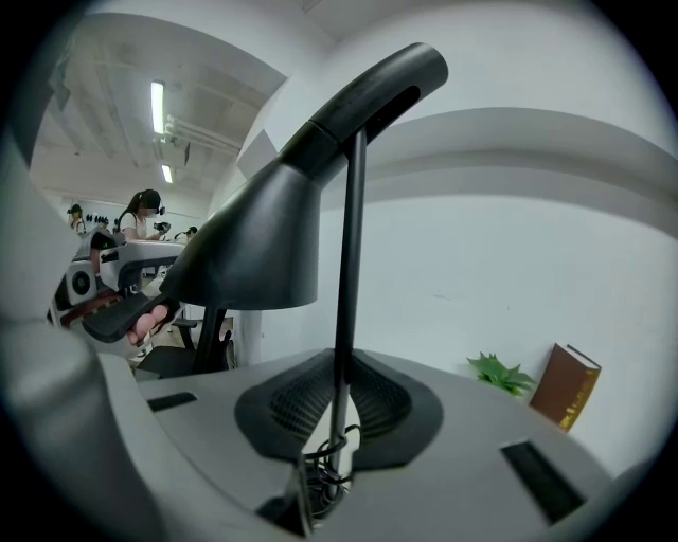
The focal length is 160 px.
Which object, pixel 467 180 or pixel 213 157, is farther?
pixel 213 157

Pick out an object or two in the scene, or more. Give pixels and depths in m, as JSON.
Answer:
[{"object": "thin black upright stem", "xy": [346, 244], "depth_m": 0.100}]

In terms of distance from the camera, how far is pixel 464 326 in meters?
0.324

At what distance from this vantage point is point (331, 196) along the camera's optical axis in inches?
26.57

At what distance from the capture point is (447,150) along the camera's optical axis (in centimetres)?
35.8

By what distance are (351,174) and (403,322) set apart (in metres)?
0.427

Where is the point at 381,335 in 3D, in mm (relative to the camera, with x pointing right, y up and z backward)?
(126, -200, -462)

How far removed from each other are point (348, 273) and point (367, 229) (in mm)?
468

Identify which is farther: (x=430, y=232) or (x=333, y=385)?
(x=430, y=232)

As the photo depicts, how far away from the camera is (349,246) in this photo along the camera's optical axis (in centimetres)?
10.0

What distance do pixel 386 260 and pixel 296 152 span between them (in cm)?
42.4

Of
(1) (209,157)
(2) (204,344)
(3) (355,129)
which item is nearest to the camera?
(3) (355,129)

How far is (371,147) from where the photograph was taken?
0.430 meters

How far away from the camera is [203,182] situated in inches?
102.46

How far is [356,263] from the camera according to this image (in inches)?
3.97

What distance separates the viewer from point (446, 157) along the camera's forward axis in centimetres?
37.1

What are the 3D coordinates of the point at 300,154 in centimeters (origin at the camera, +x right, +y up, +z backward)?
(-2.9, 8.2, -9.7)

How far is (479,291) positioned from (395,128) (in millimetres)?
469
